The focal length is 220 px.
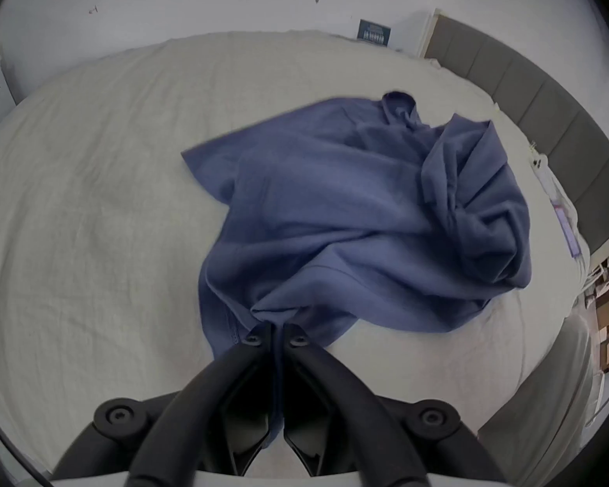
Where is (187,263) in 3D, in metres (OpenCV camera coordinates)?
(-0.077, 0.014, 0.133)

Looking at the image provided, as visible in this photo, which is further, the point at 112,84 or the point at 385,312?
the point at 112,84

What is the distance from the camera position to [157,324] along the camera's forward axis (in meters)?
0.109

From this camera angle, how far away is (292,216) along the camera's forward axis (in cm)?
14.8

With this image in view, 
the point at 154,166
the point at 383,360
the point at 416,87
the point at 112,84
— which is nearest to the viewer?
the point at 383,360

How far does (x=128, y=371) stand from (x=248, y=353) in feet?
0.296

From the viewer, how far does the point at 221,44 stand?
39.1cm

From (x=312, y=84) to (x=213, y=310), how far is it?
33.7 cm

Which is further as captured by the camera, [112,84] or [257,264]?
[112,84]

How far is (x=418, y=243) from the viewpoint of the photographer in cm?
15.7

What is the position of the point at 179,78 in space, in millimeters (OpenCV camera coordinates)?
(-198, -272, 253)

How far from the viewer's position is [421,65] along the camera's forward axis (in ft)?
1.918

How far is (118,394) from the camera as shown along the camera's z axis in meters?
0.080

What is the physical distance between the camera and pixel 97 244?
0.120m

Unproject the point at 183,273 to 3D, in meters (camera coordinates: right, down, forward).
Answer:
(-0.079, 0.020, 0.129)

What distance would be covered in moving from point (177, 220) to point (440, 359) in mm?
224

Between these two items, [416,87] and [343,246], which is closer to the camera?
[343,246]

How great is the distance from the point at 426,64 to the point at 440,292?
0.976 metres

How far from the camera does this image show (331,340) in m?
0.127

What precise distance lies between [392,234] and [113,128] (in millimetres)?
328

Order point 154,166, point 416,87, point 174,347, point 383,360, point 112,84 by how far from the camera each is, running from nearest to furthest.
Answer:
point 174,347 → point 383,360 → point 154,166 → point 112,84 → point 416,87

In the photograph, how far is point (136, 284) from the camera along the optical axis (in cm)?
11.7

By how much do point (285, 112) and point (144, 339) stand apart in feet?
0.863
